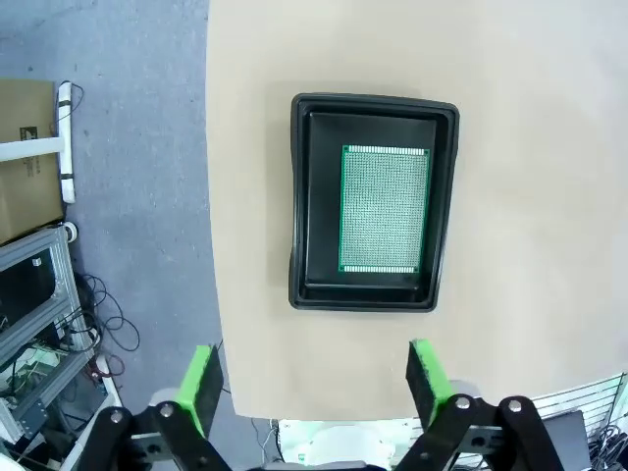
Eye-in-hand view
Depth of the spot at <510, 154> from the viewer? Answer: The spot at <510, 154> sits 30.6 cm from the camera.
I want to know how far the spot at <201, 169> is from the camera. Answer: From the lens, the spot at <201, 169> is about 121.0 cm away.
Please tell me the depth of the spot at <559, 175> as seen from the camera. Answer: The z-distance from the camera to the spot at <559, 175> is 31.4 cm.
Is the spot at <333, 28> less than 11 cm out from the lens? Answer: No
